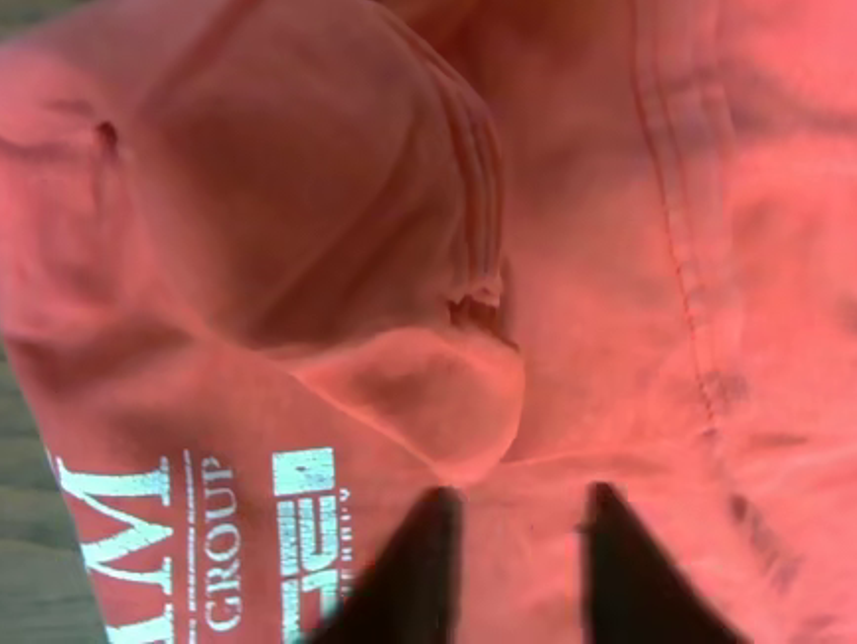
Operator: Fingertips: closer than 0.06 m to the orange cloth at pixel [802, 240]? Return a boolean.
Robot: False
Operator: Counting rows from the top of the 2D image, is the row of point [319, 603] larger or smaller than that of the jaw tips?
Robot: Larger
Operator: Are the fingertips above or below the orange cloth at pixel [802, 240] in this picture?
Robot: Below
